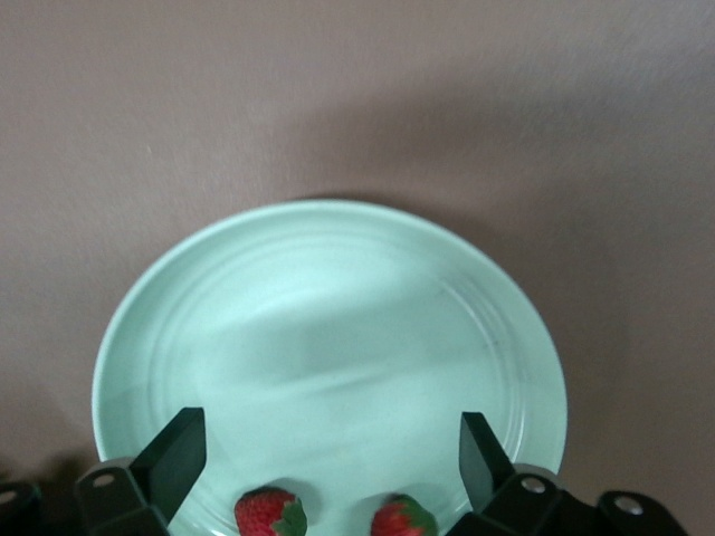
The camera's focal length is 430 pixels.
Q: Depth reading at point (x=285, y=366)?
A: approximately 19.7 cm
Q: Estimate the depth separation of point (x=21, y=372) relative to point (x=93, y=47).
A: approximately 3.6 cm
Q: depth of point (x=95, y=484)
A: approximately 10.3 cm
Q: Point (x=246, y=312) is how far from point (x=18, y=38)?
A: approximately 13.8 cm
